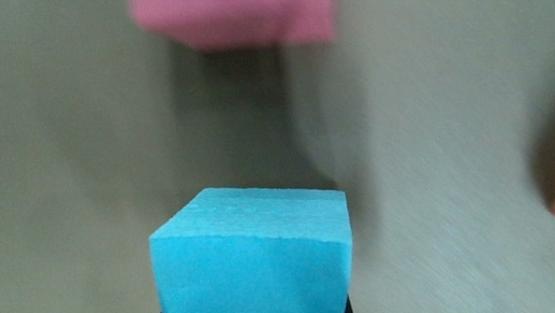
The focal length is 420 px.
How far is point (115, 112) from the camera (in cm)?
18.8
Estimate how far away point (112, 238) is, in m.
0.19
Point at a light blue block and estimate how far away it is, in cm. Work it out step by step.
Position in the image: (251, 264)
Opposite edges: (160, 297), (346, 297)
Apparent size = 346 - 160 = 186 px
Real size: about 5.3 cm
Distance = focal length * real size / apparent size = 420 * 5.3 / 186 = 12.0 cm
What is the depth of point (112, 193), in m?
0.19
